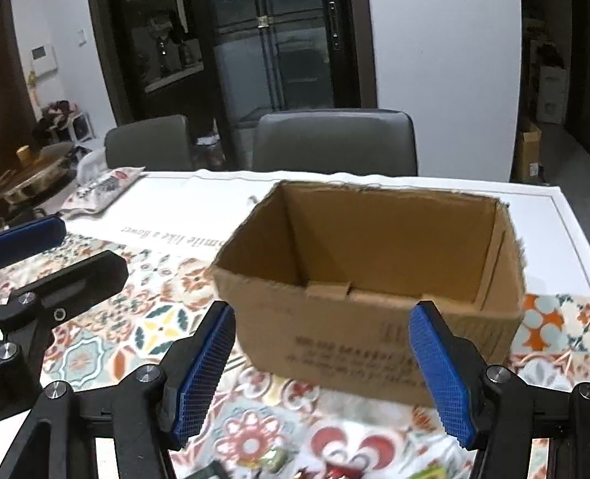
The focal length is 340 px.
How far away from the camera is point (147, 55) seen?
7.996ft

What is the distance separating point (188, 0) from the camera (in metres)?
2.876

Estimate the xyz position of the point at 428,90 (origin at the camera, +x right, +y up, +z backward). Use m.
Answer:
(0.524, 0.586, -1.175)

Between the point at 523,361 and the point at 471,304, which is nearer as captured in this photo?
the point at 523,361

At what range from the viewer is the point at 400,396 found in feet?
0.903

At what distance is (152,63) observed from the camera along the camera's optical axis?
252.5 cm

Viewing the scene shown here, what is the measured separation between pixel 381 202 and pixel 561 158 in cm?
264.6

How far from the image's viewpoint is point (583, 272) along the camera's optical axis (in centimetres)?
35.1

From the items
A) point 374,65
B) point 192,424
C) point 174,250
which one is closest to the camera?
point 192,424

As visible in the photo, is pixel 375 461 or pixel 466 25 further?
pixel 466 25

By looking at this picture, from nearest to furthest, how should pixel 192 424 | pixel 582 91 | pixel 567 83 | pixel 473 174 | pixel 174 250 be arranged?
pixel 192 424, pixel 174 250, pixel 473 174, pixel 582 91, pixel 567 83

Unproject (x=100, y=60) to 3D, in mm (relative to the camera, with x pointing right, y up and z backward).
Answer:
(-1190, 1030, -1576)

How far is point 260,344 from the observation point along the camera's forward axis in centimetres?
29.9

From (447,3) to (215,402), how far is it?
1.358 m

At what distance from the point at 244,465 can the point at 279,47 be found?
1.551m

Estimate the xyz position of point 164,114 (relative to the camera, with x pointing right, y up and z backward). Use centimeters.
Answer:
(-93.6, 86.2, -215.6)

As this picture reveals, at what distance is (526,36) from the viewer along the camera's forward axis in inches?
95.22

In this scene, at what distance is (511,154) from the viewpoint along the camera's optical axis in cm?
119.5

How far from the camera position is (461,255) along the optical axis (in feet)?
1.065

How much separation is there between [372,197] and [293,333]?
152mm

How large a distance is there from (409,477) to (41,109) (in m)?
2.605

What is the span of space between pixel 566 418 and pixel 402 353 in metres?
0.172

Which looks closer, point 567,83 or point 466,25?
point 466,25
